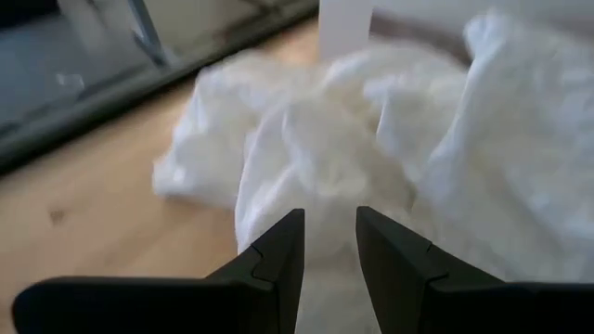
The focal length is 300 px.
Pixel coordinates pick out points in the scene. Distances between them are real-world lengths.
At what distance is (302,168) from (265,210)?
1.39 inches

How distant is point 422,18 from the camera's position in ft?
0.87

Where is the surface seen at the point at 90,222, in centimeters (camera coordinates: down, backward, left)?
(5.1, -28.7, 20.1)

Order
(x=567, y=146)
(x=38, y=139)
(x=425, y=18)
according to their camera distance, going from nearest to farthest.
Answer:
(x=567, y=146) → (x=425, y=18) → (x=38, y=139)

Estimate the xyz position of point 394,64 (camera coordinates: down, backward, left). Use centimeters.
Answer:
(-7.9, -22.3, -7.1)

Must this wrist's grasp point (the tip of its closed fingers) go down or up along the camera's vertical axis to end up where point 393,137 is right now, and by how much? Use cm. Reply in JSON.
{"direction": "up", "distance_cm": 4.0}

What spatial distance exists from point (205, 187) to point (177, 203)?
4.5 cm

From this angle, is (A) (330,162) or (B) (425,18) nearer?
(A) (330,162)

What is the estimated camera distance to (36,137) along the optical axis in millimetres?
334

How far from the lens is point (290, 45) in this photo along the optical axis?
1.552 feet

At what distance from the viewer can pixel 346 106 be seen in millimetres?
226

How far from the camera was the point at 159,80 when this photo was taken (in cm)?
40.0

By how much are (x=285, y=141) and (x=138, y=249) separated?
175 millimetres

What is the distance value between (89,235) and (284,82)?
23.0 centimetres

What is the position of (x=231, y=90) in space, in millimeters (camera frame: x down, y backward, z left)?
(-69, -262, 59)

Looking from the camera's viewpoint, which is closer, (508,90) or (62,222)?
(508,90)

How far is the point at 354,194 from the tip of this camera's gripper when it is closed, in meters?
0.09

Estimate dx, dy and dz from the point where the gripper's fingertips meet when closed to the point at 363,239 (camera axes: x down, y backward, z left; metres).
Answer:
(0.003, 0.015, -0.010)

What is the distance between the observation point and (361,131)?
0.696ft

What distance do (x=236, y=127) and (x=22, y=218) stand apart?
23.1cm

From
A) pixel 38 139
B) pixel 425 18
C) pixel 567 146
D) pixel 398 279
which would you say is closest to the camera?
pixel 398 279

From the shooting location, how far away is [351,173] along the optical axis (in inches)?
7.85

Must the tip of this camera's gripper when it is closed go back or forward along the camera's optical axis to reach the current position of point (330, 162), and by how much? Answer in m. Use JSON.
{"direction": "forward", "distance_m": 0.089}

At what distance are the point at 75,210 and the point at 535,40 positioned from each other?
40.6 cm

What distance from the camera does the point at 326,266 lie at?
211mm

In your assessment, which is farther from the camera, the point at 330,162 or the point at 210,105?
the point at 210,105

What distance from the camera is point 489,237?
19.2 cm
